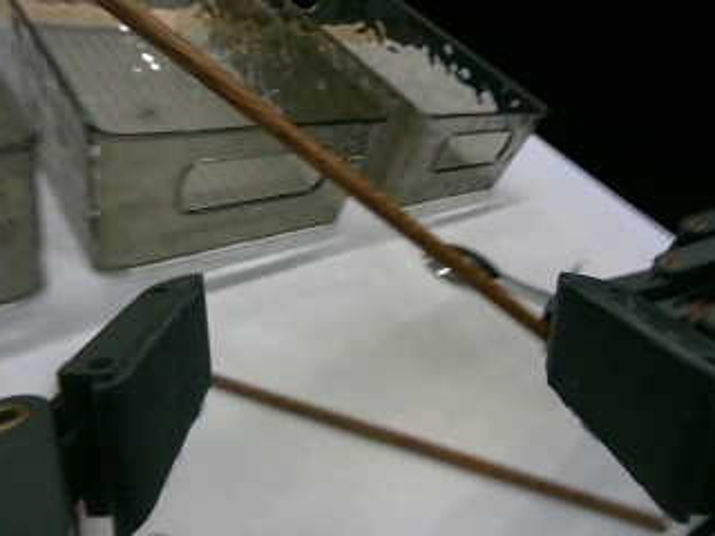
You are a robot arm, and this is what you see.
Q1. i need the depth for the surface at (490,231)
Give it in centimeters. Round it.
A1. ~38 centimeters.

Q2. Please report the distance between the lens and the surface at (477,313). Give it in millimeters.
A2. ~299 millimeters.

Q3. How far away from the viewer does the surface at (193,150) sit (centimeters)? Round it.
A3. ~20 centimeters.

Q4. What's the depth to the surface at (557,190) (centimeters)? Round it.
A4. ~47 centimeters.

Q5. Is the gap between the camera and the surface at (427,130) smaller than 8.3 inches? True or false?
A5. False.

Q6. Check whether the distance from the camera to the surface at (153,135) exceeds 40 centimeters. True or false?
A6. False.

